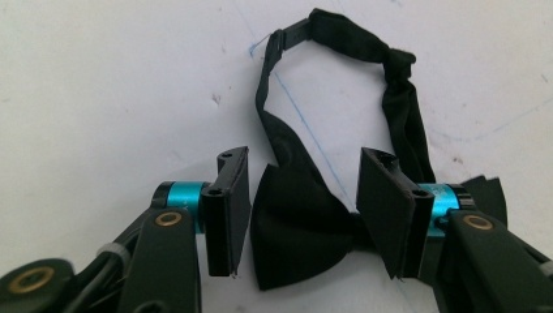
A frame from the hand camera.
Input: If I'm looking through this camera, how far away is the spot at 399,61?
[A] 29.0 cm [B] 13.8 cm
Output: [B]
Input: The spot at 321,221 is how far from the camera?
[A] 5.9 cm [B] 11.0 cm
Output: [B]
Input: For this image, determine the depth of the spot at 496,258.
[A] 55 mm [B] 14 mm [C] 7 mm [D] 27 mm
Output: [A]
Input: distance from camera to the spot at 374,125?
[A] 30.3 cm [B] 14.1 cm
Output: [B]
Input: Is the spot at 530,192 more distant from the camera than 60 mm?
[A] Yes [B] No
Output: [A]
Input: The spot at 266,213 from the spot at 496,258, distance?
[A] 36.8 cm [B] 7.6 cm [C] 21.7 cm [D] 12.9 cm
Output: [B]
